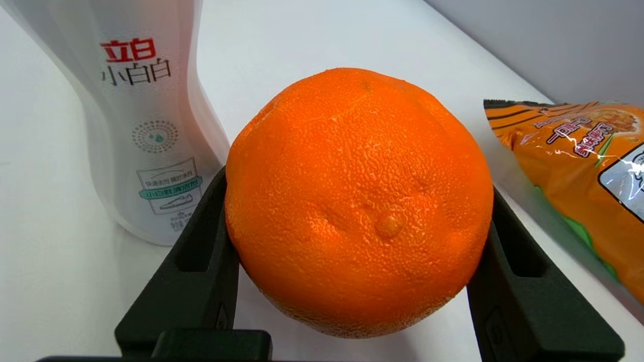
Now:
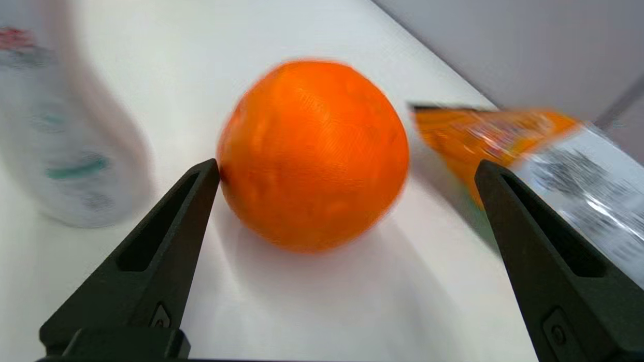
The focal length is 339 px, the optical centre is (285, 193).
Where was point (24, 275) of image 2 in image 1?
[75, 272]
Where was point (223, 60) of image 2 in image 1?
[251, 53]
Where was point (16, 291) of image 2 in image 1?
[69, 288]
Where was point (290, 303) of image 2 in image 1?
hidden
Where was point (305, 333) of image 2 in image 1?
hidden
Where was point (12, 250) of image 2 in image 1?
[61, 247]
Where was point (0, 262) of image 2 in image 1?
[50, 259]
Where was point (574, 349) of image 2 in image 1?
on the gripper
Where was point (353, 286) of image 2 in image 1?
hidden
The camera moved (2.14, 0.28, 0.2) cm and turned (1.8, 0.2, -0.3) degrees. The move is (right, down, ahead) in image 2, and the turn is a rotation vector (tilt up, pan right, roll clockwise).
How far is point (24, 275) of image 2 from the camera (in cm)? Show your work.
Same point in image 1: (75, 272)
Lens distortion: too large to triangulate
Depth ≈ 14.3 cm
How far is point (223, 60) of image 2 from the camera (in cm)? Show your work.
Same point in image 1: (251, 53)
Lens distortion: small
With the camera's turn undone = (251, 53) rotated by (-1.8, -0.2, 0.3) degrees = (251, 65)
Parallax in x = 251 - 223 = 28 px
Pixels from centre = 251 - 285 = -34 px
Depth = (focal length · move right - pixels from centre · move ahead) / parallax = (339 · 2.14 - (-34) · 0.2) / 28 = (725.46 - (-6.8)) / 28 = 732.26 / 28 = 26.2 cm
